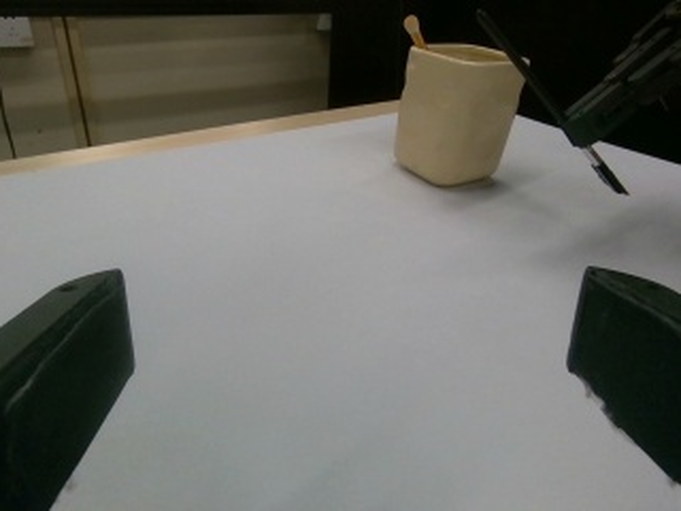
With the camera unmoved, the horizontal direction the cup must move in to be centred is left.
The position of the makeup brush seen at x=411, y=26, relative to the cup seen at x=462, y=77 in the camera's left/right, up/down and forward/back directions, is 1.3 in left, 2.2 in up and 1.1 in forward.
